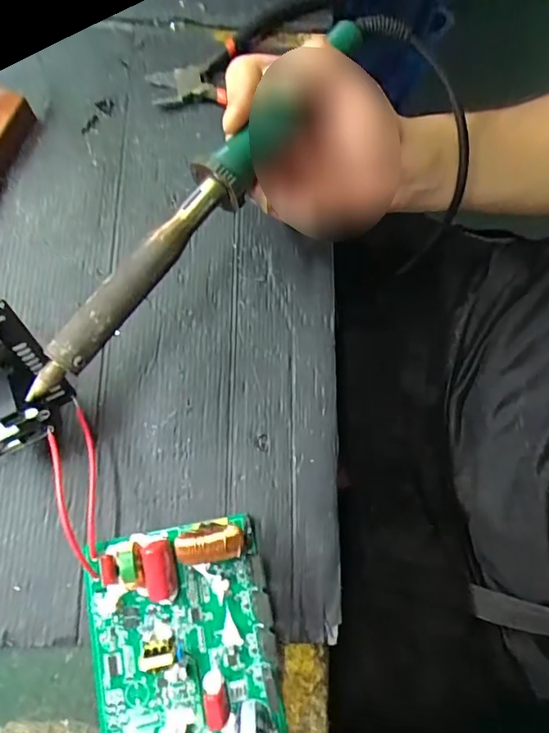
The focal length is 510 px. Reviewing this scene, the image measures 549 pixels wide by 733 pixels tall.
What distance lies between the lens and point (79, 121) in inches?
14.12

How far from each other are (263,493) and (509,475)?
188 millimetres

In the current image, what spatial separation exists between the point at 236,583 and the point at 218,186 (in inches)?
8.48

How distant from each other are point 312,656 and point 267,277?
0.230 m

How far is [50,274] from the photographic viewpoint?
1.075 ft

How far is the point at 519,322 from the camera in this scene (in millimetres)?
400

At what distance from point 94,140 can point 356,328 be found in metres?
0.273

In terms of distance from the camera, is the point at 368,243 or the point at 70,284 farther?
the point at 368,243

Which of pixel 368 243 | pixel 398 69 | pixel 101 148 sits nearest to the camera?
pixel 398 69

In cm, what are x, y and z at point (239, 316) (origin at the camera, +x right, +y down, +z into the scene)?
(-2.3, -3.3, 33.2)

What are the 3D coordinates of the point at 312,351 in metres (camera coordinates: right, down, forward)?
(0.024, -0.010, 0.326)

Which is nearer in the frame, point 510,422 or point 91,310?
point 91,310

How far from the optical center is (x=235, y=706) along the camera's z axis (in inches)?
10.70

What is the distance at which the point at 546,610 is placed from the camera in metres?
0.357

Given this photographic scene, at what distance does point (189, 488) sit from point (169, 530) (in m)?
0.027

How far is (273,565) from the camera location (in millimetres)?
295

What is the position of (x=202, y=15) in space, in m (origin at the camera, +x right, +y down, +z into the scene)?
(-0.055, -0.269, 0.390)

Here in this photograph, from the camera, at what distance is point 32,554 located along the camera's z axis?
28.7cm

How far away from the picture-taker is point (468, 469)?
0.395 metres

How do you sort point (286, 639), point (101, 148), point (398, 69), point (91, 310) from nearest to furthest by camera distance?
point (91, 310)
point (286, 639)
point (398, 69)
point (101, 148)

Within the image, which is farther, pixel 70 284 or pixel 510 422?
pixel 510 422

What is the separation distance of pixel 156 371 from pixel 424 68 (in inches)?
10.01

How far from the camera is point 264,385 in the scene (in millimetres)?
321
